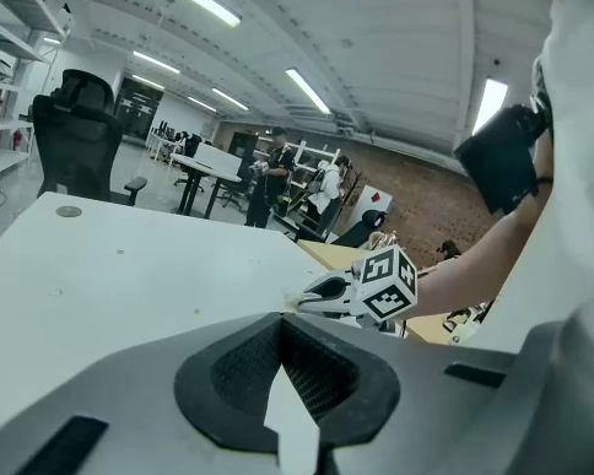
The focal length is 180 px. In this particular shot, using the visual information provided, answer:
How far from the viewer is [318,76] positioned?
254.9 cm

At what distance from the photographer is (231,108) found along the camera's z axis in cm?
461.6

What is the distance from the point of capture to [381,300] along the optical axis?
0.787 feet

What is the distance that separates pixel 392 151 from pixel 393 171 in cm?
46.6

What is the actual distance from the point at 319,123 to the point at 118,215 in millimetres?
4718

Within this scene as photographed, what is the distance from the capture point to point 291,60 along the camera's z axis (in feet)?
7.664

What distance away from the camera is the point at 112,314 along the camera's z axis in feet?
0.495

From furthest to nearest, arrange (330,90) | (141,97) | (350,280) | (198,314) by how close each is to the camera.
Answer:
(141,97)
(330,90)
(350,280)
(198,314)

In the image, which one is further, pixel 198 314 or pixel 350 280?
pixel 350 280

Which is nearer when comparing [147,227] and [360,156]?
[147,227]

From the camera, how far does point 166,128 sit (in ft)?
13.843

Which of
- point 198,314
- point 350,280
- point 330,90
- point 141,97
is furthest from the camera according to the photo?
point 141,97

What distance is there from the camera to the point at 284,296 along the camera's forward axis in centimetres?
37.8

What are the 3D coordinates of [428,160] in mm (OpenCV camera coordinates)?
(2531, -1412, 2999)

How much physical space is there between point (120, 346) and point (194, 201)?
3.322 metres

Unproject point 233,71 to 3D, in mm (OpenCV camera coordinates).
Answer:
(-1255, -3502, 2909)

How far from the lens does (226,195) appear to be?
3892 mm

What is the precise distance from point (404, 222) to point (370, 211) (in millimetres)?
2263

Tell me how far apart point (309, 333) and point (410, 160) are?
436.7cm

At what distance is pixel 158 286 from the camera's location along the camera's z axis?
0.765 ft

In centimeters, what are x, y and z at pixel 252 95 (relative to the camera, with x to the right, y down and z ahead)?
(-111.6, -378.8, 403.0)

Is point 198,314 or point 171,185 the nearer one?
point 198,314

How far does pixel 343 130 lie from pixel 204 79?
3.955m
